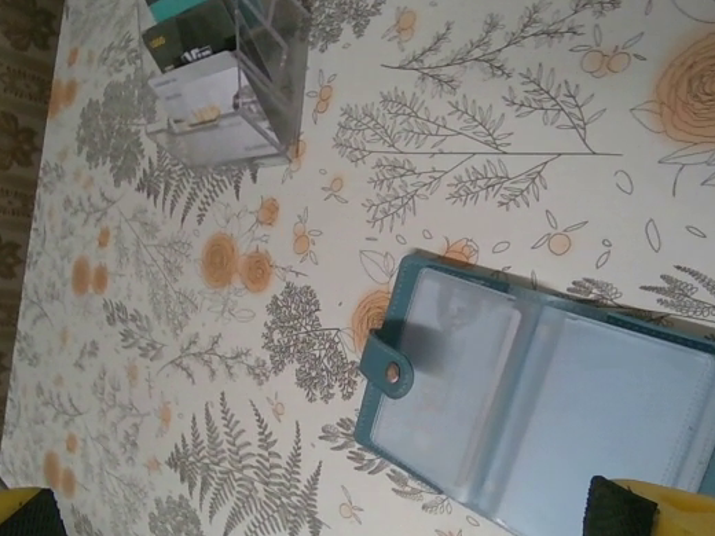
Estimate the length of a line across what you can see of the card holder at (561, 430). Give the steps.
Physical size ≈ 10.1 cm
Opposite edges: (513, 533), (583, 305)
Size in the image = sqrt((583 - 513)^2 + (533 - 305)^2) = 239 px
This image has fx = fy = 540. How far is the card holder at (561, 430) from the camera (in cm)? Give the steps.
Distance = focal length * physical size / size in the image = 540 * 10.1 / 239 = 22.8 cm
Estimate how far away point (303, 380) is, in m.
0.32
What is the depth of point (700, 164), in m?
0.20
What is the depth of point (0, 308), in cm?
67.0
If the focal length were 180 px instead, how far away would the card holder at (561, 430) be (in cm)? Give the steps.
Distance = focal length * physical size / size in the image = 180 * 10.1 / 239 = 7.6 cm
